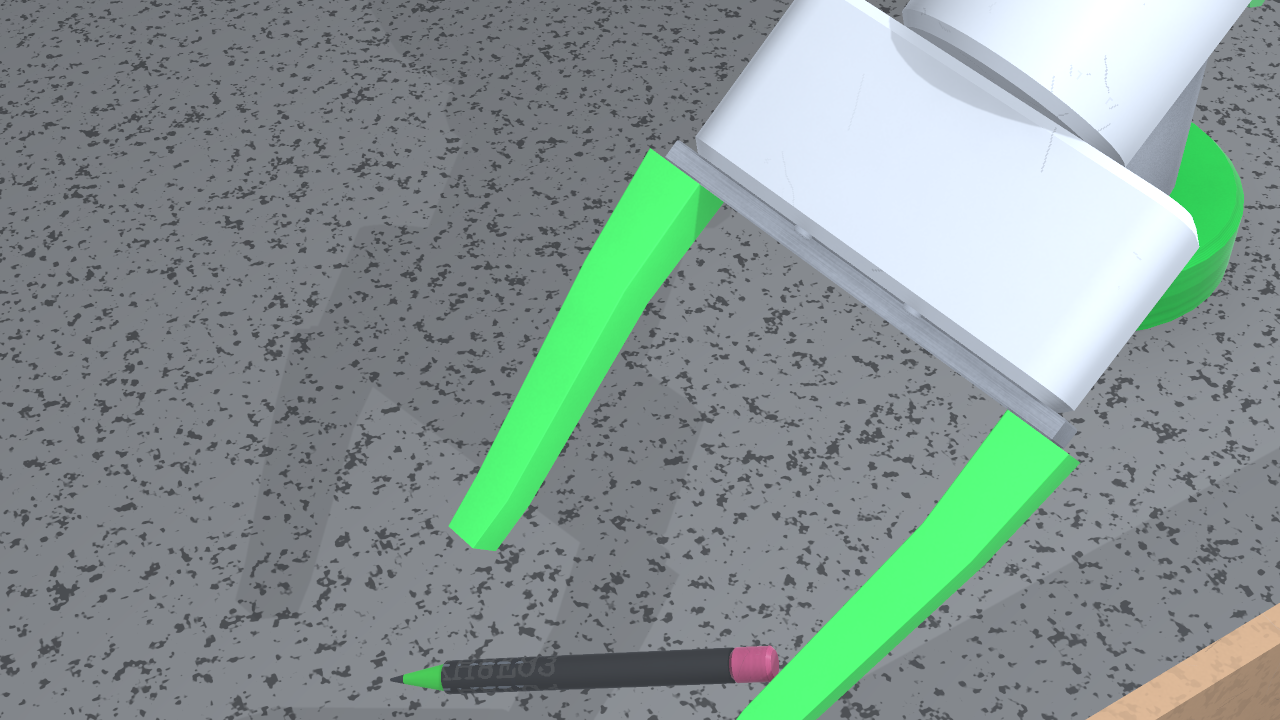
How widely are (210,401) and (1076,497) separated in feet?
1.09

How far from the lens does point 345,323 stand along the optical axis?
0.71 m

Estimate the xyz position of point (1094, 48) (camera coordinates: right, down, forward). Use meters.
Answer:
(0.102, -0.070, 0.391)

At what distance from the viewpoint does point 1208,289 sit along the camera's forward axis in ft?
2.34

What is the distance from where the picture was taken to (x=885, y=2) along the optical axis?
89.3cm

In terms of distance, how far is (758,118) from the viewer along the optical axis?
43.0 cm

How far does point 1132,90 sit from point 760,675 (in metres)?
0.16

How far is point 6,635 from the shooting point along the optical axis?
23.50 inches

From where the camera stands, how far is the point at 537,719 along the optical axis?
0.57m

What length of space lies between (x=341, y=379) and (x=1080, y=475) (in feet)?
0.94

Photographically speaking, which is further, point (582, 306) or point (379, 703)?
point (379, 703)

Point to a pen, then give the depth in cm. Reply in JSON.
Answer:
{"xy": [600, 671], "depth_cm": 43.6}

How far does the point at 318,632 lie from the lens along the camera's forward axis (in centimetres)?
59.8

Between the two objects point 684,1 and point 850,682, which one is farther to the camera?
point 684,1

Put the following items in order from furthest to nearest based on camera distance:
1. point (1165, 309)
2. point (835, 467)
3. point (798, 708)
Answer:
point (1165, 309), point (835, 467), point (798, 708)

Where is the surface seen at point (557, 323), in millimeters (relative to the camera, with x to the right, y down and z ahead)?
(-21, -9, 452)

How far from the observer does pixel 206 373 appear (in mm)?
692
